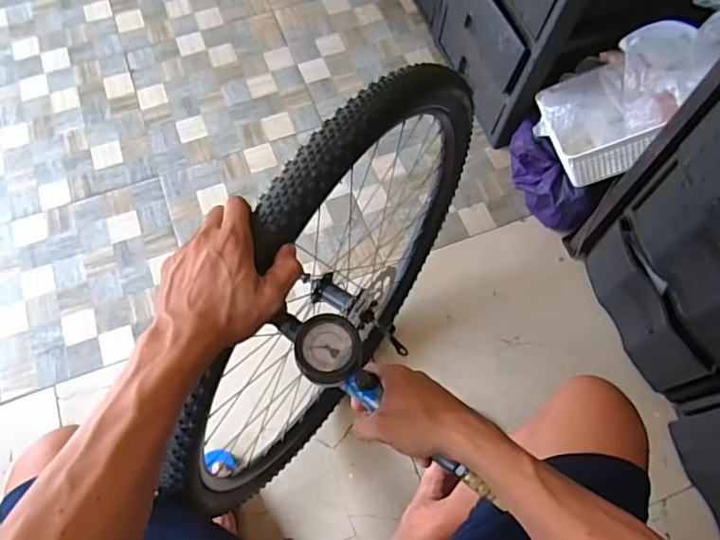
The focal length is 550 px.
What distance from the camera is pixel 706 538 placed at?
3.154 feet

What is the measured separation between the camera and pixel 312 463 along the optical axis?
1007 millimetres

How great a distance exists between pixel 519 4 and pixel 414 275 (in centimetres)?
54.9

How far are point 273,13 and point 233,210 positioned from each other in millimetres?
1200

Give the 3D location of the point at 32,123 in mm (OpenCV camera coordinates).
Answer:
(-792, -354, 1325)

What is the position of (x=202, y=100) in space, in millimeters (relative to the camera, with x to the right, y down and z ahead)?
(-389, -417, 1351)

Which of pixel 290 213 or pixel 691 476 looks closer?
pixel 290 213

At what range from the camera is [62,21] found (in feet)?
4.75

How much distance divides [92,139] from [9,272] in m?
0.36

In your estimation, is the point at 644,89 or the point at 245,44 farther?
the point at 245,44

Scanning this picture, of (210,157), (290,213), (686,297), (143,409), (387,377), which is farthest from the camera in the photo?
(210,157)

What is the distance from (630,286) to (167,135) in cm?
106.1

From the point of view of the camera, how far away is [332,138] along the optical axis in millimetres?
487

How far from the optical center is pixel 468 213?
1215mm

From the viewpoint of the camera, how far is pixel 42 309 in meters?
1.14

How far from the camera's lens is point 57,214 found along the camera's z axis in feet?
4.03

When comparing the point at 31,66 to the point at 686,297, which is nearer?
the point at 686,297

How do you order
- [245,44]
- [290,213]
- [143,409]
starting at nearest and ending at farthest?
[143,409] < [290,213] < [245,44]

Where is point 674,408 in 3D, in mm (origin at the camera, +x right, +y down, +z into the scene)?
(596, 263, 1038)

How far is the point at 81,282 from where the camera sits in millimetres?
1158

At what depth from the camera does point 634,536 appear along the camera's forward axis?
391 millimetres

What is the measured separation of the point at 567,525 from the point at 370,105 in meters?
0.39

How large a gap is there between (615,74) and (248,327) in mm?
928
